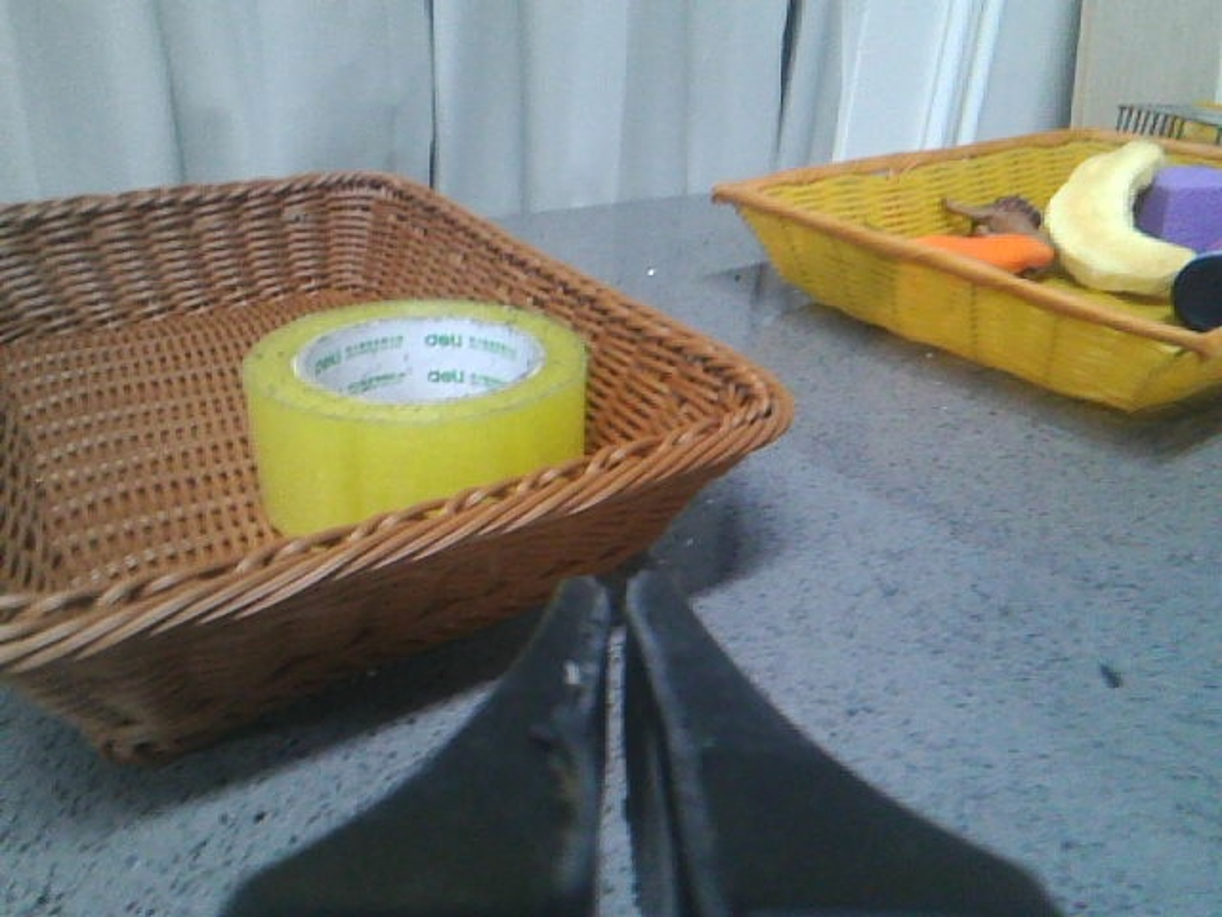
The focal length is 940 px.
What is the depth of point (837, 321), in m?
0.53
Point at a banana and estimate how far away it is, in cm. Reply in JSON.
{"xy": [1100, 243], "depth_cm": 58.4}
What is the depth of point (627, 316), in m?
0.35
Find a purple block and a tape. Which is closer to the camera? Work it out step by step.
Purple block: at (1180, 201), depth ~ 59.9 cm
Tape: at (384, 405), depth ~ 27.2 cm
Depths: 27.2 < 59.9
Answer: tape
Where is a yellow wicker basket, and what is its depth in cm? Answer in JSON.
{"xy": [837, 224], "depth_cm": 47.1}
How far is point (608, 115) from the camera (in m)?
0.74
